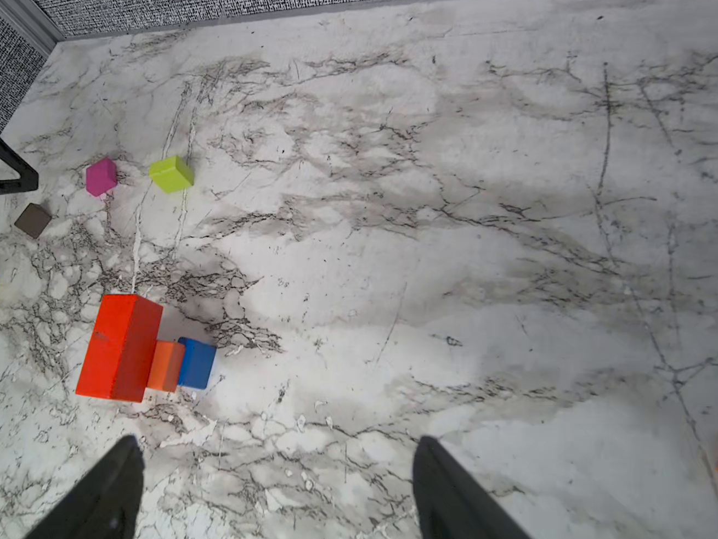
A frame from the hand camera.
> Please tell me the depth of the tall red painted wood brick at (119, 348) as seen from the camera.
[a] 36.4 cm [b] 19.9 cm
b
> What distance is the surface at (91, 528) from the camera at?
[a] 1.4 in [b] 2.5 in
b
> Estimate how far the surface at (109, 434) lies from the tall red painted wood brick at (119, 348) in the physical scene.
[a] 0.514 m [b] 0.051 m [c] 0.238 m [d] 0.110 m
d
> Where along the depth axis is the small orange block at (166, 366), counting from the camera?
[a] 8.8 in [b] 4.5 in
a
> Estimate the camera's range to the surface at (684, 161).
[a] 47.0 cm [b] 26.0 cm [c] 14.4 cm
b
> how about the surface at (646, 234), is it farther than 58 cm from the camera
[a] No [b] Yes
a
